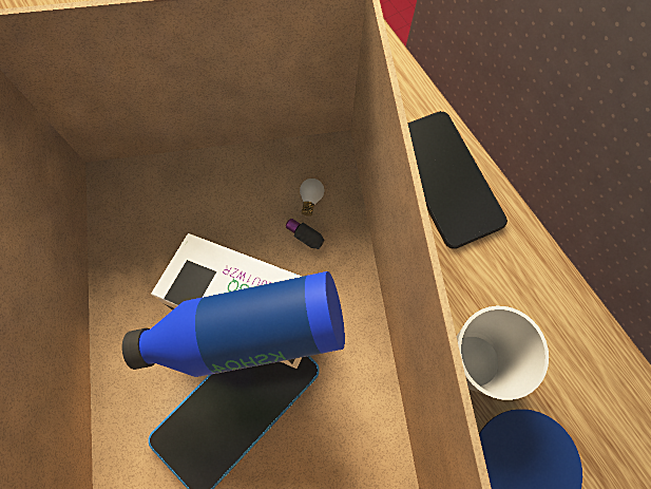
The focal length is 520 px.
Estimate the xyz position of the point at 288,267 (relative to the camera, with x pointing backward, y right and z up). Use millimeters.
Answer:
(-544, -38, -24)

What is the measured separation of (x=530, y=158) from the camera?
1.104 meters

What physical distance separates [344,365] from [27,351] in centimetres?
26.9

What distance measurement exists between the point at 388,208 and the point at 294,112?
0.174 m

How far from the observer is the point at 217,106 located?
51.2 centimetres

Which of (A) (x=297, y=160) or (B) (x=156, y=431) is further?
(A) (x=297, y=160)

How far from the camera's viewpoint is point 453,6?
107.4cm

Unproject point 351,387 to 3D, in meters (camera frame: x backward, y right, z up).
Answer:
(-0.508, 0.026, -0.138)

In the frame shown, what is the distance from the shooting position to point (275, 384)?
1.641 ft

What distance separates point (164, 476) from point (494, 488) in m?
0.303

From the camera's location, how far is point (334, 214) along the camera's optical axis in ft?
1.845

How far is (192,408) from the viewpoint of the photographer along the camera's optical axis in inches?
19.41

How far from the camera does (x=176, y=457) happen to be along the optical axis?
0.480 metres

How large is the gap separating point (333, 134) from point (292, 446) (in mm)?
330

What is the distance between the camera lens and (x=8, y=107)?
0.428 meters

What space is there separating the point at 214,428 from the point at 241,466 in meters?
0.042

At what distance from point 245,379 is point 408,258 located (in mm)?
215

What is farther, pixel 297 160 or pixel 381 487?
pixel 297 160

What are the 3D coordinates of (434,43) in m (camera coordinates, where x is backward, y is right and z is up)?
(-1.207, 0.253, 0.465)

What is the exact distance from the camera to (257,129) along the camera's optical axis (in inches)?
22.19
